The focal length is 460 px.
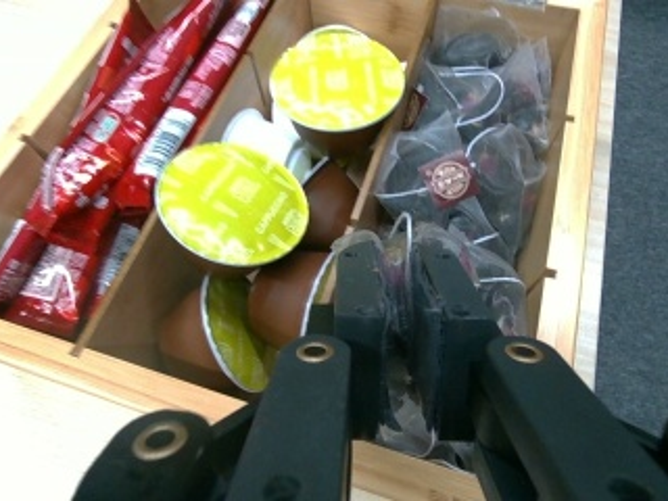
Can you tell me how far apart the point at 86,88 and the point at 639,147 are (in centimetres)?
115.6

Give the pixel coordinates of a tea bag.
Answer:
[393,274]

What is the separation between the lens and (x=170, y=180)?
15.7 cm

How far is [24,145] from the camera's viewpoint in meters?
0.187

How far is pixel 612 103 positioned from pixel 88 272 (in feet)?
0.954

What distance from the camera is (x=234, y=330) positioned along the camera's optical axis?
176 mm

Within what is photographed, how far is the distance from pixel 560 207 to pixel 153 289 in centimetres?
15.3

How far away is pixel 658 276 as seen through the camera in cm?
87.2

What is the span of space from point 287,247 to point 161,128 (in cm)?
7.5

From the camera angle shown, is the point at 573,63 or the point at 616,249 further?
the point at 616,249

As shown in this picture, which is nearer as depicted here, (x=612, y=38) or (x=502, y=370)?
(x=502, y=370)

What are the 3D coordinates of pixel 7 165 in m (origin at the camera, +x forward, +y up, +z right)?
(0.182, 0.033, -0.128)

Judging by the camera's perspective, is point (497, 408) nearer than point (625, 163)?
Yes

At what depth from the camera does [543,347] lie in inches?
2.82

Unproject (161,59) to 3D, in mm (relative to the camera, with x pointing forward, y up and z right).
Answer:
(196, 81, -73)

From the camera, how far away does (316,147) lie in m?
0.189

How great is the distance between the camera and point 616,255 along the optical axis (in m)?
0.897

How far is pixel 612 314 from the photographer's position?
2.779ft
